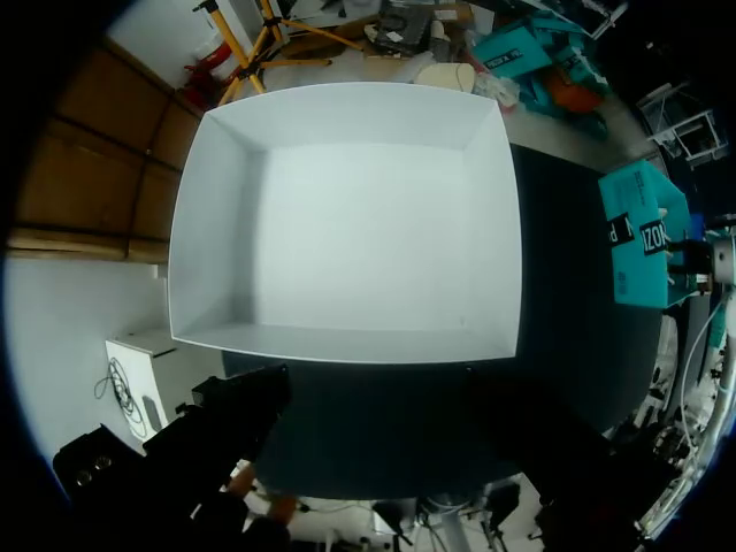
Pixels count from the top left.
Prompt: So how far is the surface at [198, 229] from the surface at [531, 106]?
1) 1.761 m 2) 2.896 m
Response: 1) 1.761 m

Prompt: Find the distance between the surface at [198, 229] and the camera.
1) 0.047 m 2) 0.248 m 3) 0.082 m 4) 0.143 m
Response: 2) 0.248 m

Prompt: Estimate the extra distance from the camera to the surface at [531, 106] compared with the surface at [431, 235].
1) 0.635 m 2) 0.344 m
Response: 1) 0.635 m

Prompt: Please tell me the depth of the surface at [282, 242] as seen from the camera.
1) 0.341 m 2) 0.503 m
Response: 1) 0.341 m

